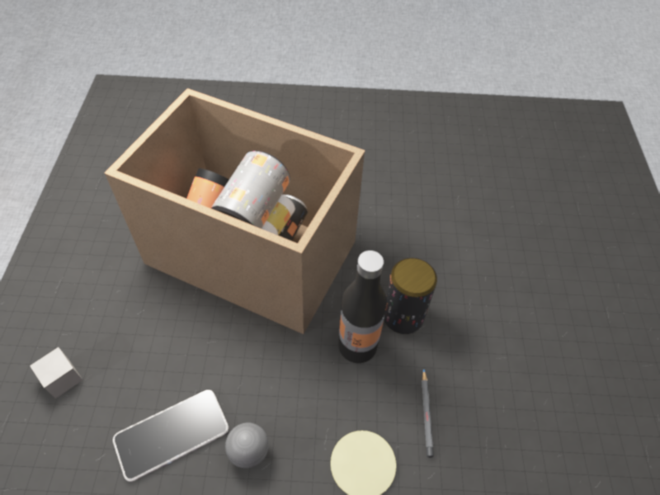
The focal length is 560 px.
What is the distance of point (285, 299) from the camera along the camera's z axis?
2.632 feet

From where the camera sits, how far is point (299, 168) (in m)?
0.871

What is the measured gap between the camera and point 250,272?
2.581 feet

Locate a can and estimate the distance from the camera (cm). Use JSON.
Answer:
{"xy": [253, 189], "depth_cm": 75.4}

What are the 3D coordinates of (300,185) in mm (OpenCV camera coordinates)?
(-48, -101, 902)

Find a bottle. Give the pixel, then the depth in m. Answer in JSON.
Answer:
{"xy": [363, 311], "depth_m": 0.719}

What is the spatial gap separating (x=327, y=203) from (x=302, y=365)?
0.849ft

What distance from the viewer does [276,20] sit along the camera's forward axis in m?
2.449

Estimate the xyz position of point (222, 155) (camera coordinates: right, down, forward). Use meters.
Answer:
(-0.181, -0.155, 0.935)

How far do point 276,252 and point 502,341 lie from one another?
397 millimetres

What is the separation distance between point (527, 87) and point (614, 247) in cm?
142.6

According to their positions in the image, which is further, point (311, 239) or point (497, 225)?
point (497, 225)

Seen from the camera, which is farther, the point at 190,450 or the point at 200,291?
the point at 200,291

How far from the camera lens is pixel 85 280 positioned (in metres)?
0.911

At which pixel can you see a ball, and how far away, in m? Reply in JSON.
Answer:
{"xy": [247, 445], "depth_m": 0.710}

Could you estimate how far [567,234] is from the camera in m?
0.994

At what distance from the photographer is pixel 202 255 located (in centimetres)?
81.2

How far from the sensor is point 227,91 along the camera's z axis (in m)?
1.196

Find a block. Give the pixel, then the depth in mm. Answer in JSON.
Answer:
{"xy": [56, 373], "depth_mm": 773}

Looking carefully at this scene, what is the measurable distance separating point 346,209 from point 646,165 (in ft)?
2.214

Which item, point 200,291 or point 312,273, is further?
point 200,291
